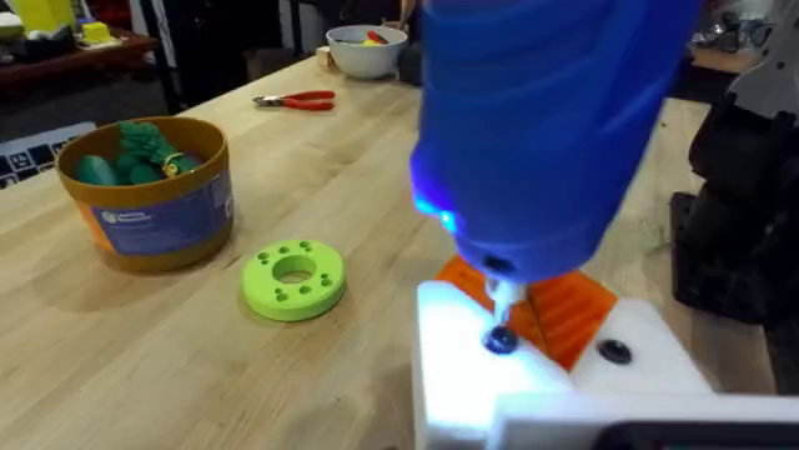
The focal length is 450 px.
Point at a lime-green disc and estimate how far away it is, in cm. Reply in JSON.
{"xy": [296, 278], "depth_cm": 41.1}
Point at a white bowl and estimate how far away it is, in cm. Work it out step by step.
Location: (365, 49)
Opposite edges: (331, 52), (398, 52)
Apparent size = 398 - 331 = 67 px
Real size ≈ 12.3 cm
Depth = focal length · real size / apparent size = 450 · 12.3 / 67 = 82.6 cm
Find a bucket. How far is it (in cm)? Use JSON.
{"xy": [156, 201], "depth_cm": 36.3}
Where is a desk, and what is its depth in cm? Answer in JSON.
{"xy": [189, 338], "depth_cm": 35.7}
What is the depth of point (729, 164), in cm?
37.6
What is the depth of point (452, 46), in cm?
7.1
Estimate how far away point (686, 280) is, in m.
0.42
